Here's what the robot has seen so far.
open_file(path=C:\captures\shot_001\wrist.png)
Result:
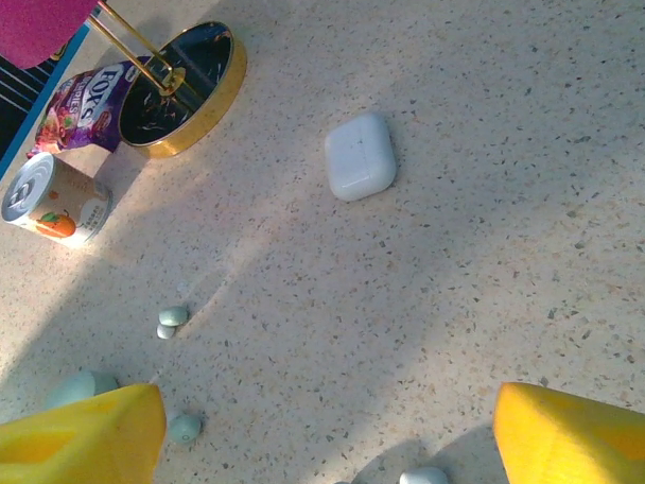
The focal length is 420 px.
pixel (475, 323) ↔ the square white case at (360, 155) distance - 12.1 centimeters.
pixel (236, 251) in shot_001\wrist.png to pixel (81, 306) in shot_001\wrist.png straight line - 17.9 centimeters.
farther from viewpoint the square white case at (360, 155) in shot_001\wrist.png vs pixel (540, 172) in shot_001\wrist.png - The square white case at (360, 155) in shot_001\wrist.png.
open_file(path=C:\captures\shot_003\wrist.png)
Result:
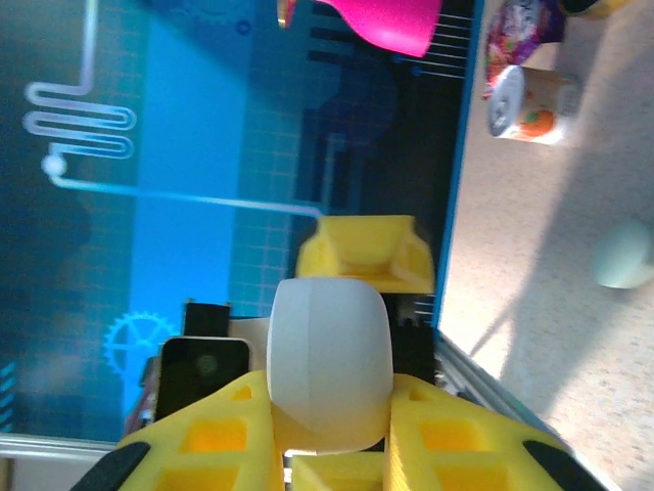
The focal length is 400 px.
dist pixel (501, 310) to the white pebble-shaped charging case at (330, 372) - 48.9 centimeters.
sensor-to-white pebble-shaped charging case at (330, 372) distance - 7.6 centimeters.
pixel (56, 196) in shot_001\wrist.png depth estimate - 37.5 centimeters.
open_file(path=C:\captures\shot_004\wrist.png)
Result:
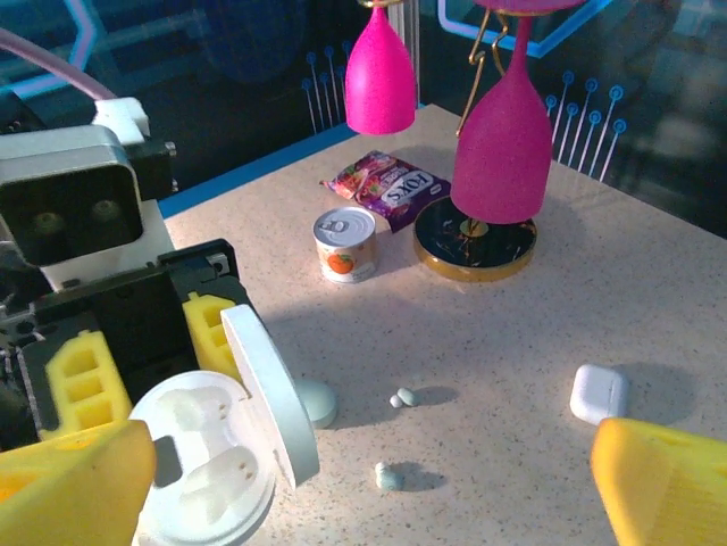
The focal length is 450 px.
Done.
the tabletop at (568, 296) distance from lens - 50.4 centimeters.
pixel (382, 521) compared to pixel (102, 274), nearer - Pixel (102, 274).
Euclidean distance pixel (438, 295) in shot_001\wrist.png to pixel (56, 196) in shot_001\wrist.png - 34.7 centimeters.
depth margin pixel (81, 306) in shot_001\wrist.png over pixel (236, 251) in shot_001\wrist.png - 6.7 centimeters.
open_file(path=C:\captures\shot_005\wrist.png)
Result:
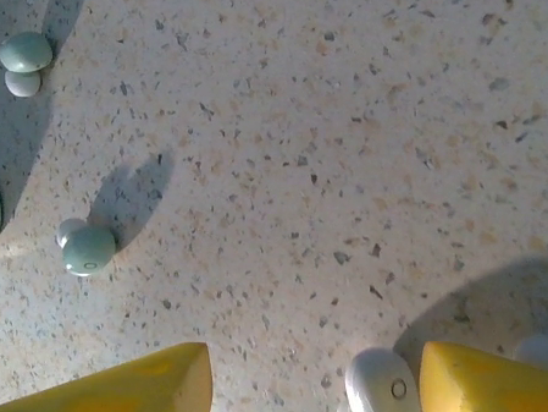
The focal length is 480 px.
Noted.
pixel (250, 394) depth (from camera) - 14.4 centimeters.
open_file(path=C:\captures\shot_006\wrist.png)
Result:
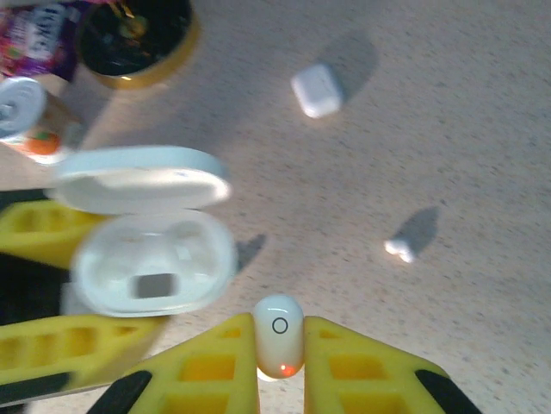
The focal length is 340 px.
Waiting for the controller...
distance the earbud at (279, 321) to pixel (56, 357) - 8.7 centimeters.
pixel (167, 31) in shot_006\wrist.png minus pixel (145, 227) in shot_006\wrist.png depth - 27.3 centimeters.
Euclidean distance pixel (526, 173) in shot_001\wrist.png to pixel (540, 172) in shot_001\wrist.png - 0.7 centimeters.
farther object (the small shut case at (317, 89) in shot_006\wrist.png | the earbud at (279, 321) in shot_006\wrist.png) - The small shut case.
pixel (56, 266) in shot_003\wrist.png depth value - 77.0 centimeters.
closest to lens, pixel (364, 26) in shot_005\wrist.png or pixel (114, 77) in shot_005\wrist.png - Pixel (364, 26) in shot_005\wrist.png.
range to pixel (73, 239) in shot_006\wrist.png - 13.6 centimeters.
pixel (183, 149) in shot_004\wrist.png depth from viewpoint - 72.1 centimeters.
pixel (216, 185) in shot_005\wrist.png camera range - 14.4 centimeters.
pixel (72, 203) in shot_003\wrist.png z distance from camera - 76.0 centimeters.
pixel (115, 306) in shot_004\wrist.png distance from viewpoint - 18.4 centimeters.
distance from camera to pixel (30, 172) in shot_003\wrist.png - 75.1 centimeters.
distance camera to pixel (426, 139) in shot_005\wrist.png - 10.3 centimeters.
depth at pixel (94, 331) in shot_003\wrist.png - 78.6 centimeters.
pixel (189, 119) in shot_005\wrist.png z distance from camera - 14.8 centimeters.
